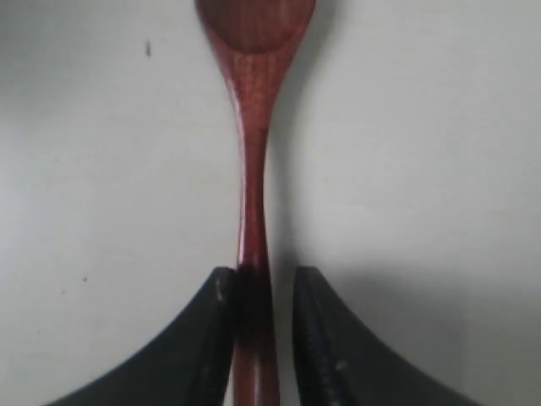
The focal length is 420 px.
lateral and vertical gripper move to the wooden spoon: 0 cm left, 7 cm up
the wooden spoon depth from viewpoint: 13 cm
